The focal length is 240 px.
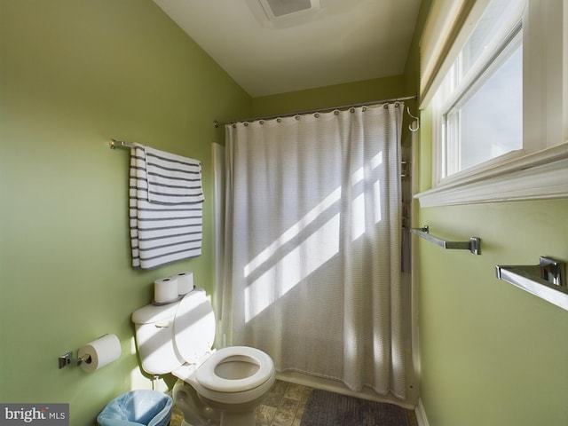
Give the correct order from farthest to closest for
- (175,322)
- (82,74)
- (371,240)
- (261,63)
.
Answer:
(261,63), (371,240), (175,322), (82,74)

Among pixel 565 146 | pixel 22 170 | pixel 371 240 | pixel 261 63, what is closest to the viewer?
pixel 565 146

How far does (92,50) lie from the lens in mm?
1085

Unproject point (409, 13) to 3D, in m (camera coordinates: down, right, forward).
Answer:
(-1.23, 0.78, 1.45)

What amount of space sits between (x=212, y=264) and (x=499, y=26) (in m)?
1.96

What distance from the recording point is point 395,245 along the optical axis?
1.51m

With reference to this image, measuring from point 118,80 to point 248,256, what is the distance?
4.35ft

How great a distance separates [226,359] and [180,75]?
184 cm

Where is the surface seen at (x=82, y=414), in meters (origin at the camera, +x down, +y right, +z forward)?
(0.88, -0.89, 1.03)

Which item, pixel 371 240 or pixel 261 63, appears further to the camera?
pixel 261 63

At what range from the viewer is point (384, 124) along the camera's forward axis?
1.56m

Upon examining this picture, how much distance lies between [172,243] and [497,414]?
153 centimetres

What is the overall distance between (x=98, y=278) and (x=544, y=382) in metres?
1.53

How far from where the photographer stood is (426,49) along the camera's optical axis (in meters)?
1.14

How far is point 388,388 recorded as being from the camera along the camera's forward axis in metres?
1.55

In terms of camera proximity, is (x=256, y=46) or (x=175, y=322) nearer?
(x=175, y=322)

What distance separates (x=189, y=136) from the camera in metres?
1.67

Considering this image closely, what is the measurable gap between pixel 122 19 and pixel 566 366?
6.64ft

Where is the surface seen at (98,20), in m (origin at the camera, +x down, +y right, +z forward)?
(-0.90, -0.87, 1.11)

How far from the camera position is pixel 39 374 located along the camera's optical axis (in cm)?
89

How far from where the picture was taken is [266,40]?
1681 millimetres

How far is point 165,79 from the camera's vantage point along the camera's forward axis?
1.47m

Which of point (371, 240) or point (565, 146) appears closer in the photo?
point (565, 146)
